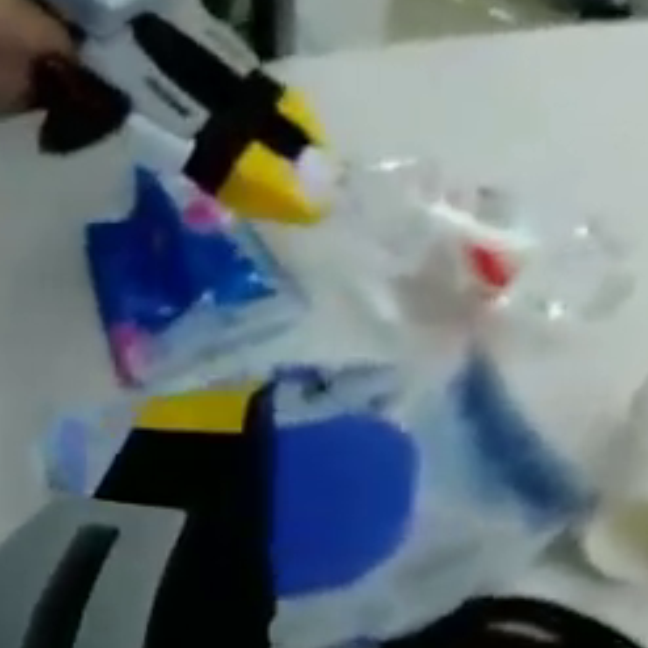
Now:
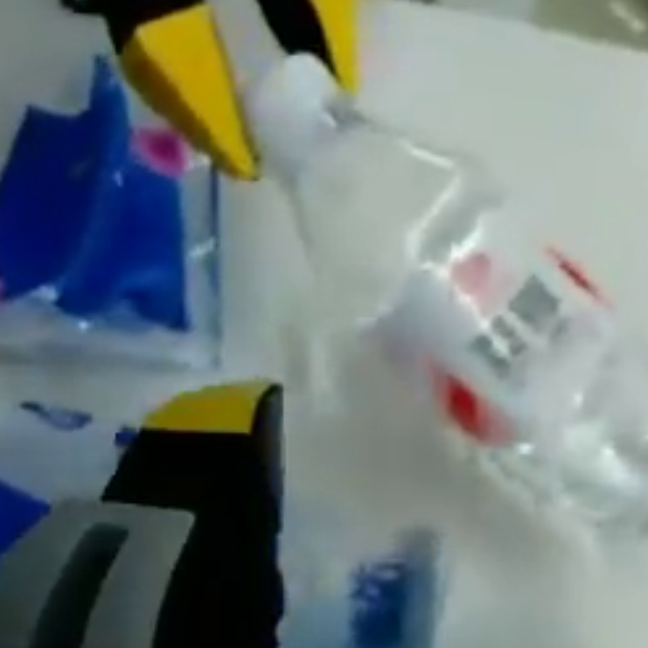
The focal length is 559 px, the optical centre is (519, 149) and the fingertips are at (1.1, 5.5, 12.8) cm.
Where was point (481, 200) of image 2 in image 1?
[435, 178]
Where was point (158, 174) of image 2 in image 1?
[201, 230]
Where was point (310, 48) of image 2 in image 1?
[304, 142]
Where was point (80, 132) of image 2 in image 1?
[140, 223]
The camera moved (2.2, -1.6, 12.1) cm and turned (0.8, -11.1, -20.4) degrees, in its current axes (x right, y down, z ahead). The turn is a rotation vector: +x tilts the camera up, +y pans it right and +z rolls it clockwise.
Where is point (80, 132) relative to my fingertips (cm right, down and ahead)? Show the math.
In image 1: (140, 223)
Lens distortion: too large to triangulate
Depth by eye ≈ 18.7 cm
Right of the camera ≈ -19.1 cm
Down from the camera ≈ -0.7 cm
Offset = (right, down, depth) - fingertips = (-19.1, -0.7, 18.7) - (1.1, 5.5, 12.8) = (-20.2, -6.2, 5.9) cm
Is that point where the fingertips would close? no
